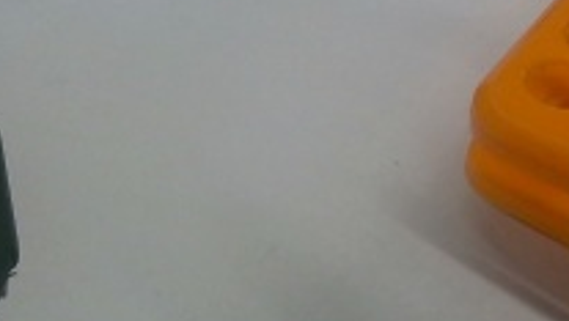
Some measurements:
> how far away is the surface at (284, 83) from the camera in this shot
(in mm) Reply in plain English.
The camera is separated from the surface at (284, 83) by 240 mm.
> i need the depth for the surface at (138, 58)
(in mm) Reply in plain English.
Relative to the camera, the surface at (138, 58) sits at a depth of 261 mm.
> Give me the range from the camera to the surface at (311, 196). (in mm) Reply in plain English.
The camera is separated from the surface at (311, 196) by 204 mm.
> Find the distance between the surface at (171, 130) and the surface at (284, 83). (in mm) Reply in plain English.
The Euclidean distance from the surface at (171, 130) to the surface at (284, 83) measures 49 mm.
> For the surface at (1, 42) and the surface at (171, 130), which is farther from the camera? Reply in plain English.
Between the surface at (1, 42) and the surface at (171, 130), the greater distance from the camera belongs to the surface at (1, 42).
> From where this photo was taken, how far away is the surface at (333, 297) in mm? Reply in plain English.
Seen from the camera, the surface at (333, 297) lies at a depth of 180 mm.
